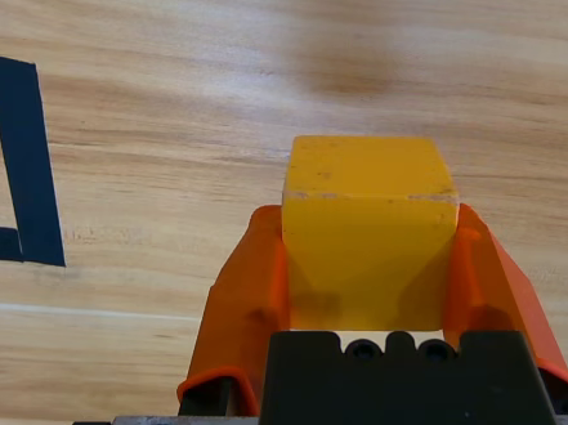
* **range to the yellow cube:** 12 cm
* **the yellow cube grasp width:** 4 cm
